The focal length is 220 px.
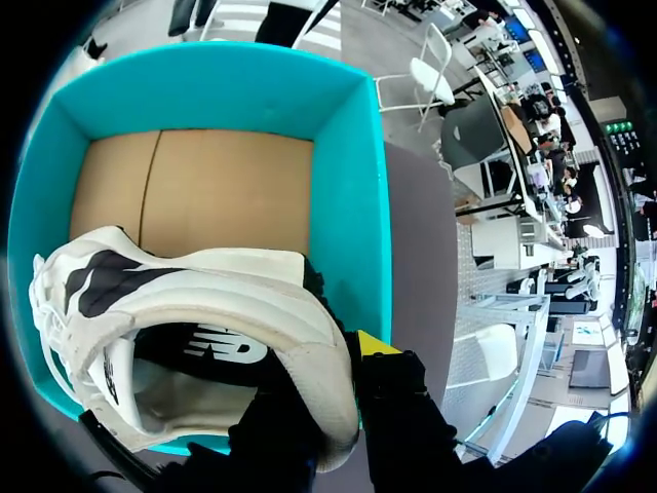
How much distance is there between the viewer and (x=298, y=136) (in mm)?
247

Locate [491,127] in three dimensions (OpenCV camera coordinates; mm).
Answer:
(652, -552, 670)

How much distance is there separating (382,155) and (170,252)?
0.228 m

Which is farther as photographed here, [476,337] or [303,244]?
[476,337]

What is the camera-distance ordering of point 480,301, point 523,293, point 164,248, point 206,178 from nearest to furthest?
point 164,248
point 206,178
point 480,301
point 523,293

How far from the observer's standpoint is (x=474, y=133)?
0.781 m

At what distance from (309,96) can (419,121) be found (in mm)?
1885

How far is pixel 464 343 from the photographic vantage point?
1.732 m

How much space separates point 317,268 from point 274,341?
174 millimetres

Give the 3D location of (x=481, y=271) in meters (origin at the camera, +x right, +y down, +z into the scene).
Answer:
(1.436, 0.196, 1.912)

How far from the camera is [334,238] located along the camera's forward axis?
0.200 m

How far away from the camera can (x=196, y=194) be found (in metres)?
0.194

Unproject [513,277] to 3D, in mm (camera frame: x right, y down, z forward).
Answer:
(2520, 371, 2462)

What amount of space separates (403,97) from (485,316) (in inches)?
75.74

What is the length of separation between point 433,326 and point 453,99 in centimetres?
167.4

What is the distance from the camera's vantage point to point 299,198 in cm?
25.1

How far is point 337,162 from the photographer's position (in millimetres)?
196

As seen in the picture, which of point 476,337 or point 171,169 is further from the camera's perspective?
point 476,337

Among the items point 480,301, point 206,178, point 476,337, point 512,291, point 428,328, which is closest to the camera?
point 206,178

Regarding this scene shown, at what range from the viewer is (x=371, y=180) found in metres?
0.148

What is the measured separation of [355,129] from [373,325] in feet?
0.519

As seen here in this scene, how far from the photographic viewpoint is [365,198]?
0.507 feet

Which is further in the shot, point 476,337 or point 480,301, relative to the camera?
point 480,301
